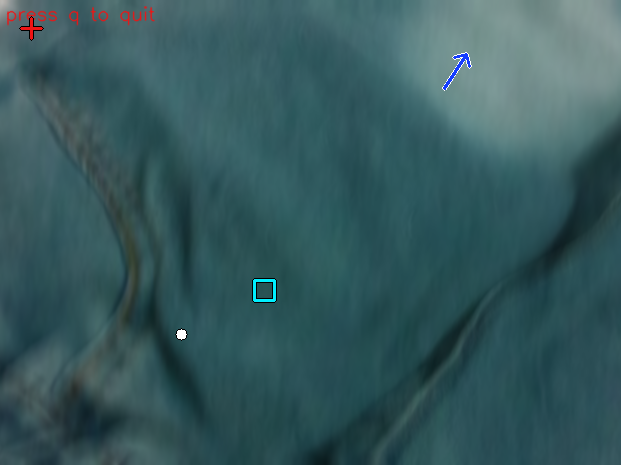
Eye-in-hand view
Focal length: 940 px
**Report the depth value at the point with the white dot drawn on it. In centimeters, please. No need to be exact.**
It's about 26 cm away.

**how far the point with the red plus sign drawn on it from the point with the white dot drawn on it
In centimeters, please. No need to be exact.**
About 12 cm apart.

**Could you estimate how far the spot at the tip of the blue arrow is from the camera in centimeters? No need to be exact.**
Close to 41 cm.

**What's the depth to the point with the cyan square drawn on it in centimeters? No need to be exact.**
It's about 29 cm away.

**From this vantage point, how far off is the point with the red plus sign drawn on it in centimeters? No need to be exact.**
Close to 30 cm.

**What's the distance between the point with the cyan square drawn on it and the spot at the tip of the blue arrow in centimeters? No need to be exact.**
That's roughly 17 cm.

